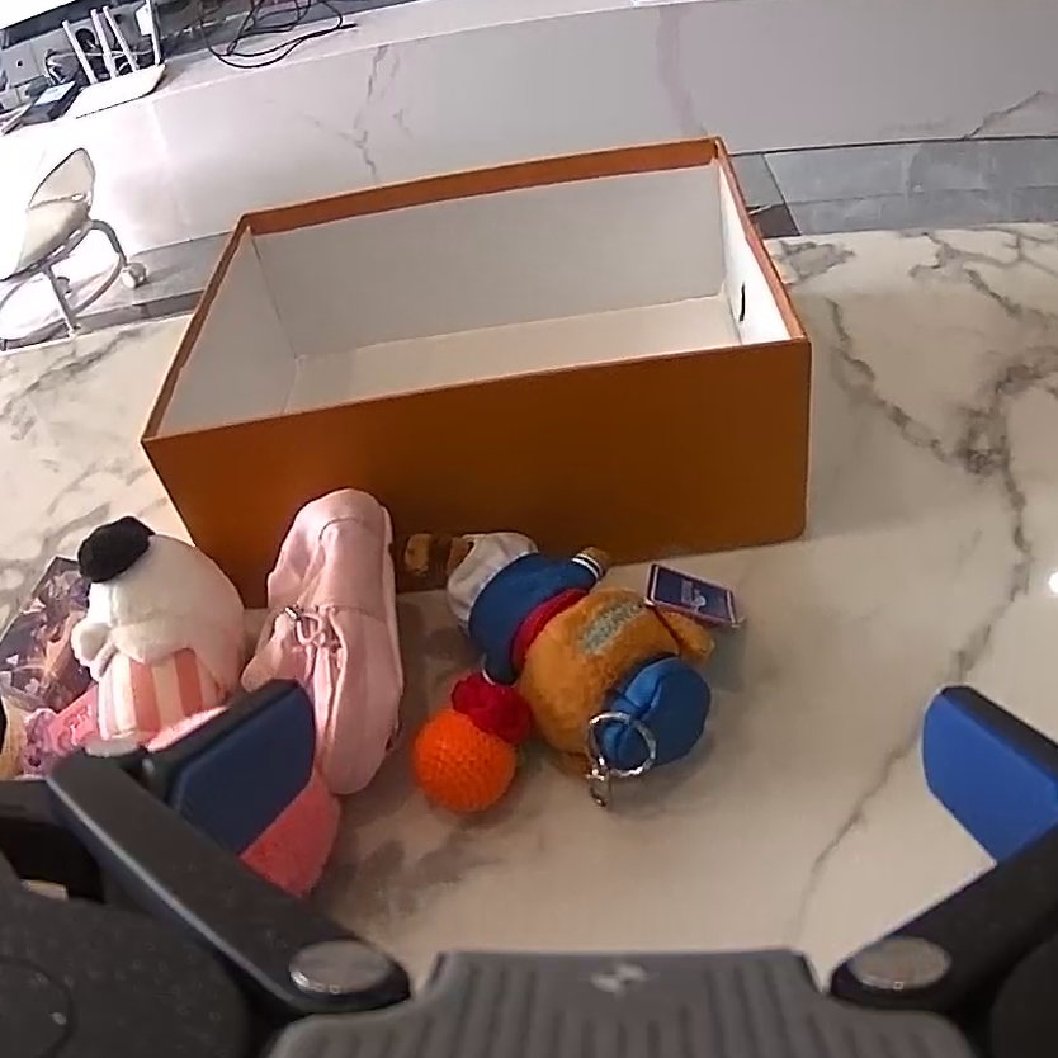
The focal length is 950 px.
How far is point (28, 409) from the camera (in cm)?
61.6
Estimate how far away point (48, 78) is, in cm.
158.0
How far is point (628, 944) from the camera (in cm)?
32.3
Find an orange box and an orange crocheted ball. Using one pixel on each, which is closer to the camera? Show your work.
Orange box: at (473, 296), depth ≈ 58.4 cm
Orange crocheted ball: at (466, 765), depth ≈ 34.7 cm
Compare the depths: 34.7 < 58.4
Closer to the camera: orange crocheted ball
